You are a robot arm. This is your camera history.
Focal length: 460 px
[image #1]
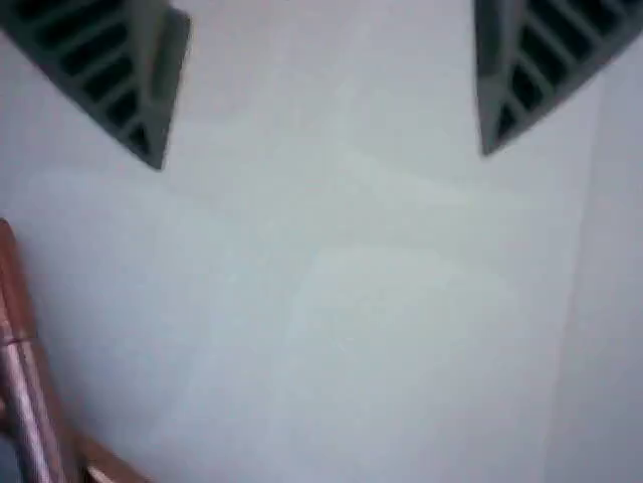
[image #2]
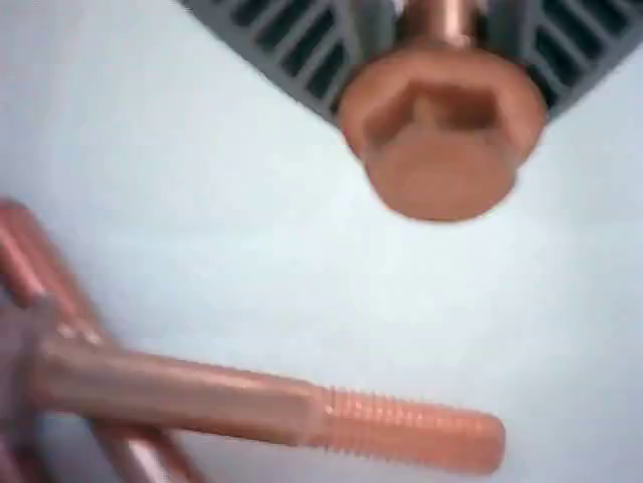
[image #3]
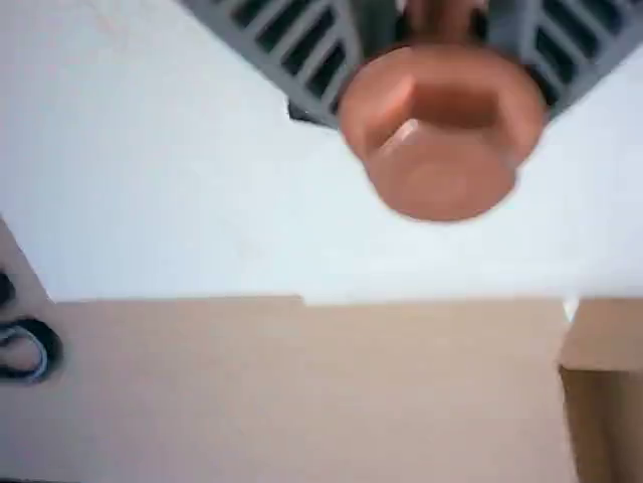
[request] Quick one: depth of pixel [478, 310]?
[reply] 0.368 m
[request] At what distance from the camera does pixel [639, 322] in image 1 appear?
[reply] 0.220 m
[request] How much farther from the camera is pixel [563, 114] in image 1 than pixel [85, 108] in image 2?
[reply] 0.052 m
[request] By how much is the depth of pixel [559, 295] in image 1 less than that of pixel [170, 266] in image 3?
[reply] 0.153 m
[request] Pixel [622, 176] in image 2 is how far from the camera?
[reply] 0.163 m
